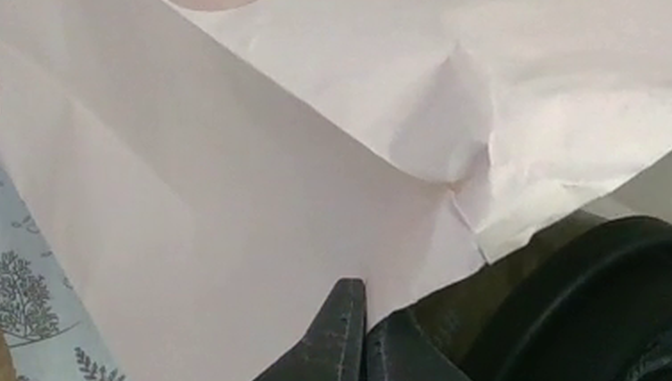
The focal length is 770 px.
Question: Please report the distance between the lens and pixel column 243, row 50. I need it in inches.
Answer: 5.9 inches

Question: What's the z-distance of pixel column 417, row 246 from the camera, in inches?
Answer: 4.7 inches

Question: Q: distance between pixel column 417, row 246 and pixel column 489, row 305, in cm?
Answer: 3.9 centimeters

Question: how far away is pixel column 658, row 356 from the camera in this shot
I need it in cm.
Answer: 14.9 centimeters

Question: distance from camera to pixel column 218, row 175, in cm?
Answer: 16.6 centimeters

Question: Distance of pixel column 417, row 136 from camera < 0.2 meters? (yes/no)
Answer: yes

